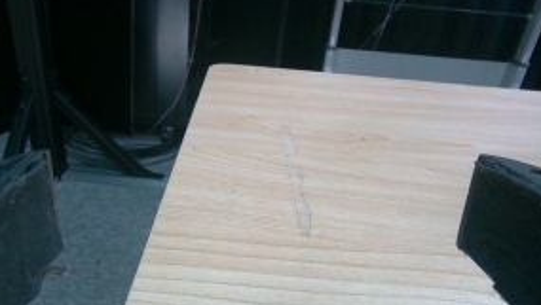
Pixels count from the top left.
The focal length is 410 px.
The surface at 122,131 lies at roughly 1.4 metres from the camera.
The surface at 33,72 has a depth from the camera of 0.9 metres.
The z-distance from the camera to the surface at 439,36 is 2.0 metres.
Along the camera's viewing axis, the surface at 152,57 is 1.4 metres out.
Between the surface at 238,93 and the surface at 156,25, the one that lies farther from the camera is the surface at 156,25.
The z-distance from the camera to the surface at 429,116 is 0.4 metres.
